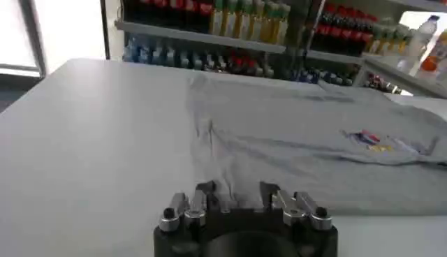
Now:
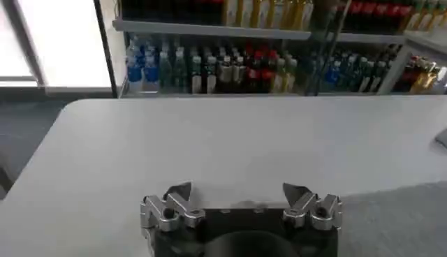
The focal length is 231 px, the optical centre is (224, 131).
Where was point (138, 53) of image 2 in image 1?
[134, 51]
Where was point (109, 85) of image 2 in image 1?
hidden
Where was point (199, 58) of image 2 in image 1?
[187, 60]
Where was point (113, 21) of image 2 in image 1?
[115, 21]
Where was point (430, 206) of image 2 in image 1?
[299, 131]
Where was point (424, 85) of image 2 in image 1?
hidden
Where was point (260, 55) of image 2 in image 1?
[240, 62]
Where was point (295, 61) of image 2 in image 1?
[272, 71]
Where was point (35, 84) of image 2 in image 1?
[38, 74]
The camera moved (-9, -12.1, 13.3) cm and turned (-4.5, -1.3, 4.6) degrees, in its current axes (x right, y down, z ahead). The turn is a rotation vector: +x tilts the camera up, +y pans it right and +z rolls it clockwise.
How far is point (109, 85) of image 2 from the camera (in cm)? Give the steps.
Match in image 1: hidden, so can't triangulate
Depth by eye ≈ 173.2 cm
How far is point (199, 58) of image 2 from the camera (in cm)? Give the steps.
Match in image 1: (187, 60)
Lens distortion: small
With the camera's turn undone = (187, 60) rotated by (4.5, 1.3, -4.6) degrees = (185, 43)
Shift in y = 43 - 58 = -15 px
Pixels from centre = 43 - 131 = -88 px
Depth = (focal length · move down - pixels from centre · move ahead) / shift = (231 · (-12.1) - (-88) · 13.3) / (-15) = (-2795.1 - (-1170.4)) / (-15) = -1624.7 / (-15) = 108.3 cm
